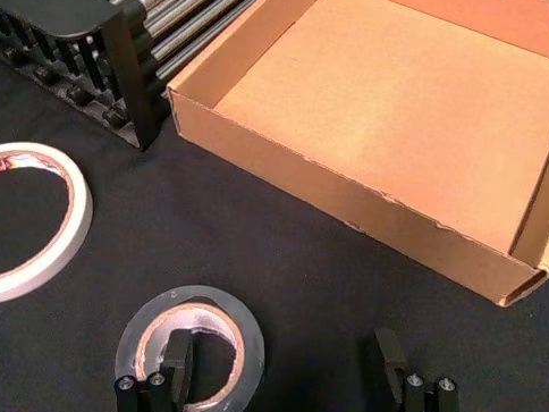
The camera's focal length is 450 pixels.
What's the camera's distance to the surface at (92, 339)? 20.1 cm
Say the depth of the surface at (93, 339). 20.1 cm
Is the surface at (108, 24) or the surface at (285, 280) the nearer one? The surface at (108, 24)
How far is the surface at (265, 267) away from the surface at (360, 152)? 9.2 cm
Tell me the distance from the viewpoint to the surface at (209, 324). 20.0 cm
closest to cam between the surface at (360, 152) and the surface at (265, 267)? The surface at (265, 267)
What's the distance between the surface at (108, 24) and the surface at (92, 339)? 14.0 cm
